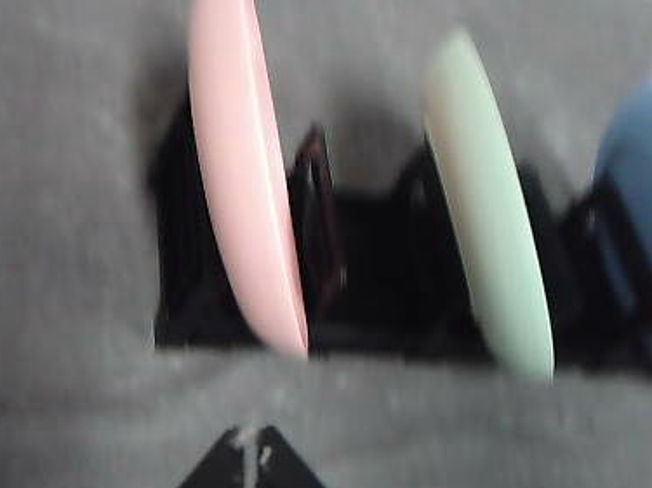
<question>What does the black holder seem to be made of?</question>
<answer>It seems to be made of plastic or coated metal.</answer>
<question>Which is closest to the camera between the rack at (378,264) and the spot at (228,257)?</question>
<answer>spot at (228,257)</answer>
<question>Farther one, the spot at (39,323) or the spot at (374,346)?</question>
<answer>spot at (374,346)</answer>
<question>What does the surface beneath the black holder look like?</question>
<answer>A plain grey surface</answer>
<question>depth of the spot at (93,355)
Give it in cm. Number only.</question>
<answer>39.3</answer>
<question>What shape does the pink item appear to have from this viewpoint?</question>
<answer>It looks like a long, narrow, gently curved sliver.</answer>
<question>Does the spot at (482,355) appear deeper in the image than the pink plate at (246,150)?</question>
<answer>yes</answer>
